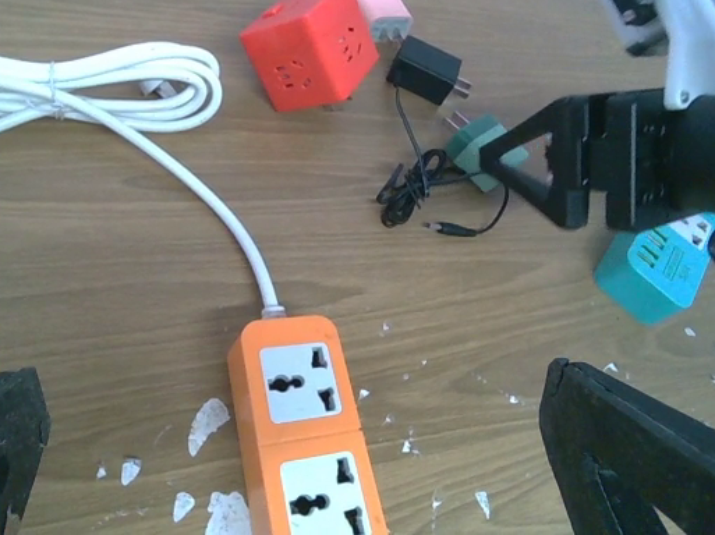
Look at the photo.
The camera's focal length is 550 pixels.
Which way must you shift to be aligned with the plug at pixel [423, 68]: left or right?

right

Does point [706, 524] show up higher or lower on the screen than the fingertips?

lower

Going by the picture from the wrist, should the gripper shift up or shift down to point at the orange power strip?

down

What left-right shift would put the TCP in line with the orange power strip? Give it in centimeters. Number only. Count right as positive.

+0.6

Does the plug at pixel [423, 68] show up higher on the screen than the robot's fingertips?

yes

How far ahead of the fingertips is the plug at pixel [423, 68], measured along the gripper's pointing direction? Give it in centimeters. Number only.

34.3

